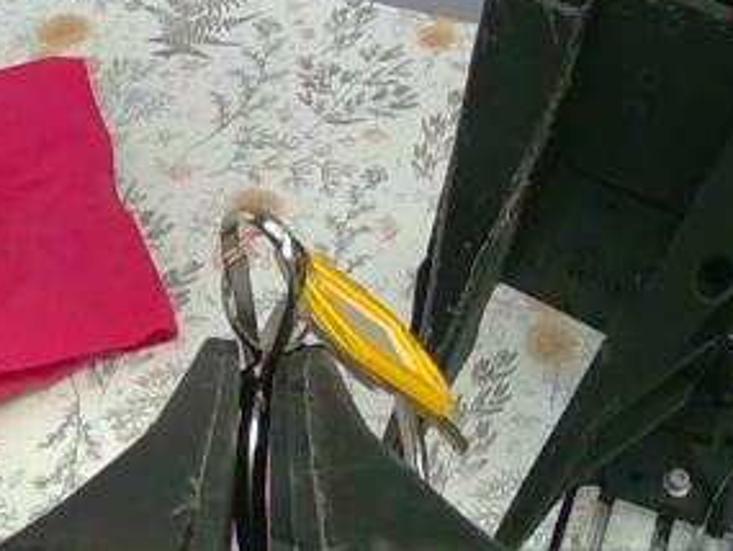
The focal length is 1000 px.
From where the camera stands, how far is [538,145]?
223 mm

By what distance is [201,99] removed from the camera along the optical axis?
2.424 ft

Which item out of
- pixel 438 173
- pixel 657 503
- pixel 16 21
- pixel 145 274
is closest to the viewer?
pixel 657 503

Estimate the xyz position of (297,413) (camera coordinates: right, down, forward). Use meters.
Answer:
(-0.008, 0.015, 0.111)

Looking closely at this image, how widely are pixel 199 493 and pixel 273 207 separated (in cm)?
58.6

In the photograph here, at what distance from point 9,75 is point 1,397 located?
28.0 cm

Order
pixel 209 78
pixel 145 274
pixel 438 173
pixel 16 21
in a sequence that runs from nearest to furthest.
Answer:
pixel 145 274 → pixel 438 173 → pixel 209 78 → pixel 16 21

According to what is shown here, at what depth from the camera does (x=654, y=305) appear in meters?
0.22

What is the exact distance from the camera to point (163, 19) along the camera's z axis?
80.4 cm

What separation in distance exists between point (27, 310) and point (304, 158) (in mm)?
220

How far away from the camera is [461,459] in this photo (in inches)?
21.68

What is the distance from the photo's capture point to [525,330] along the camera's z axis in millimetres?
604

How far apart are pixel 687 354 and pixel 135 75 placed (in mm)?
614

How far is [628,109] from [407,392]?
9.7 cm

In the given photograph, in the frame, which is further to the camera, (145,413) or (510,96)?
(145,413)

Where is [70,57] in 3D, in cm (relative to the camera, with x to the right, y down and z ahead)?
(-22.8, -16.8, 75.0)

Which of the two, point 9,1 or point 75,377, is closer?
point 75,377

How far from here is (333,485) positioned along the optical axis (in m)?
0.09

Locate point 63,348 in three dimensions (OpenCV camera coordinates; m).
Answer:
(-0.177, 0.043, 0.572)

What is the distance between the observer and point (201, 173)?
68.8cm

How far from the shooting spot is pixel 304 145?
0.71 m

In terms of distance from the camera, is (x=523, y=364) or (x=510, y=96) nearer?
(x=510, y=96)

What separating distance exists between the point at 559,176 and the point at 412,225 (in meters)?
0.41
